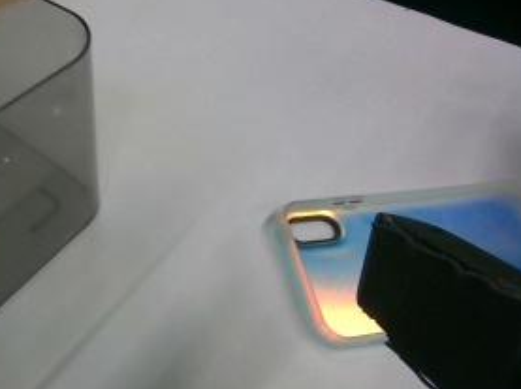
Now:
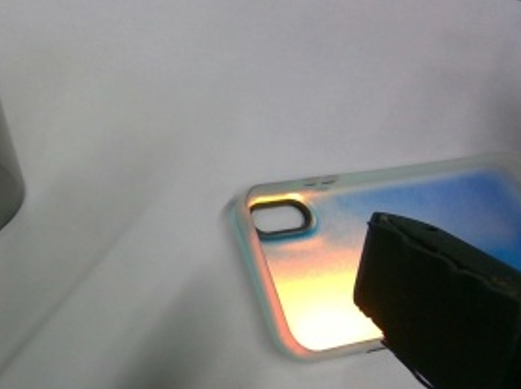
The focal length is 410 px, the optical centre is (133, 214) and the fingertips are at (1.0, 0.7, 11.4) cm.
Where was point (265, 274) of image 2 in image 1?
[303, 275]
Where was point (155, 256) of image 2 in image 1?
[207, 258]
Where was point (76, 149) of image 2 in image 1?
[140, 170]
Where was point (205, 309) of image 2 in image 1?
[251, 302]
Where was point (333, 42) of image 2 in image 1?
[360, 85]
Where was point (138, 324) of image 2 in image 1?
[193, 313]
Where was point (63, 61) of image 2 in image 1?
[128, 98]
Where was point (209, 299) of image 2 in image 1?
[254, 295]
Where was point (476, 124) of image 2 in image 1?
[488, 157]
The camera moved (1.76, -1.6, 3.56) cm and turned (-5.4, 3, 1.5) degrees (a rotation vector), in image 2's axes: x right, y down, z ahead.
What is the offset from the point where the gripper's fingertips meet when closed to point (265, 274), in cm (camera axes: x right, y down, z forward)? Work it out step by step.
Same point in image 1: (303, 275)
Lens distortion: small
Corrected for the turn = (303, 275) rotated by (5.4, -3, -1.5) degrees = (278, 231)
Disparity in y = 231 - 274 = -43 px
Pixels from centre = 231 - 214 = 17 px
Depth = (focal length * move down - pixels from centre * move ahead) / disparity = (410 * (-1.6) - 17 * 3.56) / (-43) = (-656 - 60.52) / (-43) = -716.52 / (-43) = 16.7 cm
Right of the camera = (x - centre x) * depth / focal length = (265 - 133) * 16.7 / 410 = 5.4 cm
Down from the camera = (y - centre y) * depth / focal length = (274 - 214) * 16.7 / 410 = 2.4 cm
Offset = (right, down, depth) - fingertips = (5.4, 2.4, 16.7) - (1.0, 0.7, 11.4) = (4.4, 1.7, 5.3) cm
Between the fingers? no
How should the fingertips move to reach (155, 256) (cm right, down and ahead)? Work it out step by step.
Same point in image 1: (207, 258)
Lens distortion: small
Corrected for the turn = (207, 258) rotated by (5.4, -3, -1.5) degrees = (185, 217)
Disparity in y = 217 - 256 = -39 px
Pixels from centre = 217 - 214 = 3 px
Depth = (focal length * move down - pixels from centre * move ahead) / disparity = (410 * (-1.6) - 3 * 3.56) / (-39) = (-656 - 10.68) / (-39) = -666.68 / (-39) = 17.1 cm
Right of the camera = (x - centre x) * depth / focal length = (155 - 133) * 17.1 / 410 = 0.9 cm
Down from the camera = (y - centre y) * depth / focal length = (256 - 214) * 17.1 / 410 = 1.8 cm
Offset = (right, down, depth) - fingertips = (0.9, 1.8, 17.1) - (1.0, 0.7, 11.4) = (-0.1, 1.1, 5.7) cm
Between the fingers? no
